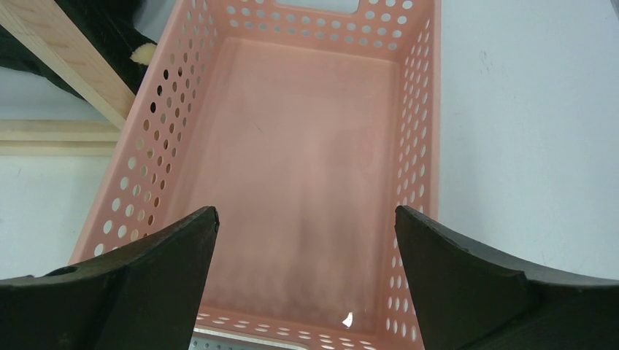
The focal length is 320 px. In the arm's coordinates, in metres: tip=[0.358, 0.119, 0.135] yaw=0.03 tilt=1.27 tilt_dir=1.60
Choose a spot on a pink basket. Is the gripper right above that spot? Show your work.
Pink basket: at (280, 133)
Spot straight below the gripper: (302, 250)
Gap right in the image ≈ -0.022 m
Gap up in the image ≈ 0.110 m
Image right, in the arm's axes = (cos(yaw), sin(yaw)) = (cos(0.03), sin(0.03)) = (1.000, 0.030)
Image up, in the arm's axes = (-sin(yaw), cos(yaw)) = (-0.030, 1.000)
Move = gap right · image right + gap up · image up = -0.022 · (1.000, 0.030) + 0.110 · (-0.030, 1.000) = (-0.025, 0.109) m
Goal = tip + move = (0.358, 0.119) + (-0.025, 0.109) = (0.333, 0.228) m
Length of the move = √((-0.025)² + 0.109²) = 0.112 m
Lined up (within 0.02 m)? 0.112 ≥ 0.02, so no
